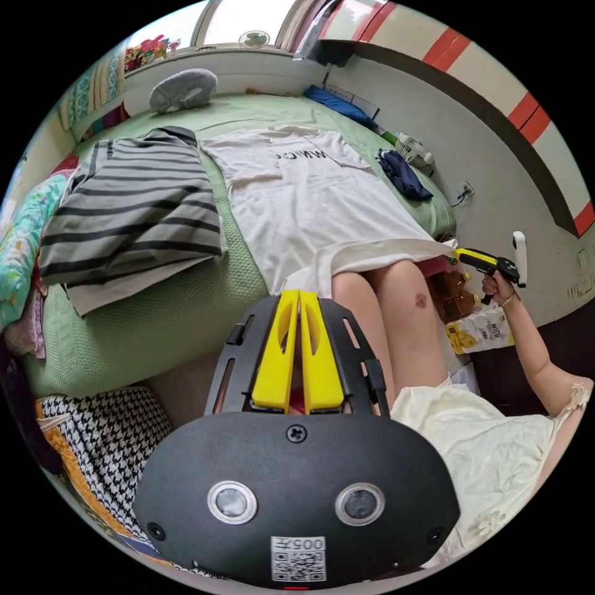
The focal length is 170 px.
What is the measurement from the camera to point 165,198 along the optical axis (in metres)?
0.198

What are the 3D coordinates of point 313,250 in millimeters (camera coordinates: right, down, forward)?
(30, -117, 400)

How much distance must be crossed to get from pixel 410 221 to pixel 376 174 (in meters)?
0.251

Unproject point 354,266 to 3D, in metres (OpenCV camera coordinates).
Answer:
(0.103, -0.065, 0.322)

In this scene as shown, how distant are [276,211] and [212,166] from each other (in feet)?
0.905

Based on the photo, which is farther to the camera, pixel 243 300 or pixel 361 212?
pixel 361 212

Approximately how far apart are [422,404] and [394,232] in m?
0.493

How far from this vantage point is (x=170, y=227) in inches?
8.10

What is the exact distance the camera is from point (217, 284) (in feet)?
1.072

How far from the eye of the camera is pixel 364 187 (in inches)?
20.07

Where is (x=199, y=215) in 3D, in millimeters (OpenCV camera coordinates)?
(-169, -142, 242)

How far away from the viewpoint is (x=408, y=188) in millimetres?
562

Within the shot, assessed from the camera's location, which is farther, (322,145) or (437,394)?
(322,145)

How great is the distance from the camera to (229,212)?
36.6 cm

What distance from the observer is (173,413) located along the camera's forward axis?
0.589m

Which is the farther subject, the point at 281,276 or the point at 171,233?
the point at 281,276

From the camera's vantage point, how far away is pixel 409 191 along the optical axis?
1.866 feet

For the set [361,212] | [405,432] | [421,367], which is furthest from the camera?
[361,212]

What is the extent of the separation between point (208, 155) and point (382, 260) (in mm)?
610

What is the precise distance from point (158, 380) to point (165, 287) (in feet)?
2.201

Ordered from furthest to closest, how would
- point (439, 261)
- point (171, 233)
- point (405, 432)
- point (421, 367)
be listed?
point (439, 261)
point (421, 367)
point (171, 233)
point (405, 432)

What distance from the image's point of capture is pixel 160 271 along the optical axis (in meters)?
0.229

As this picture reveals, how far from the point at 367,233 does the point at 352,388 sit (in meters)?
0.481
